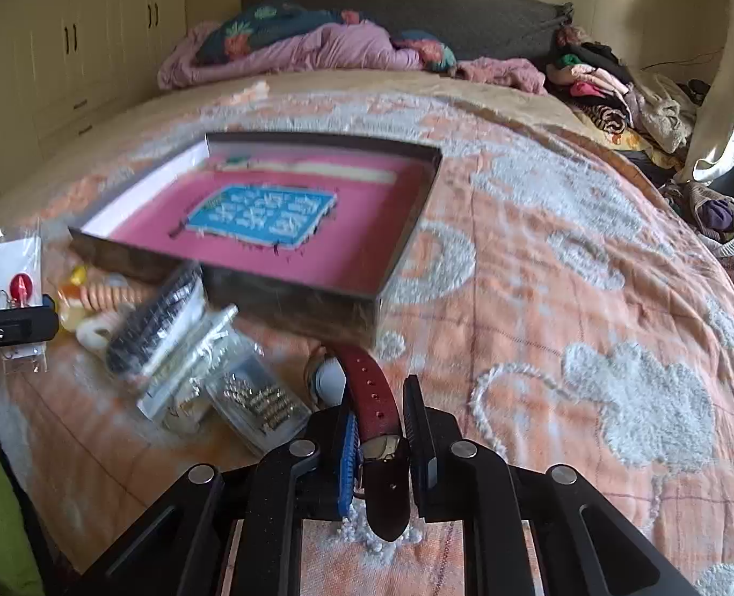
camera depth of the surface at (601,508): 0.047m
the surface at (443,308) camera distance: 0.193m
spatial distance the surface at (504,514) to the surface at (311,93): 0.873m
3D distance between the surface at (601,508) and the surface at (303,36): 1.694m
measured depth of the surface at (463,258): 0.224m
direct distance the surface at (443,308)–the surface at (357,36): 1.505m
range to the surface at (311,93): 0.704m
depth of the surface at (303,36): 1.138m
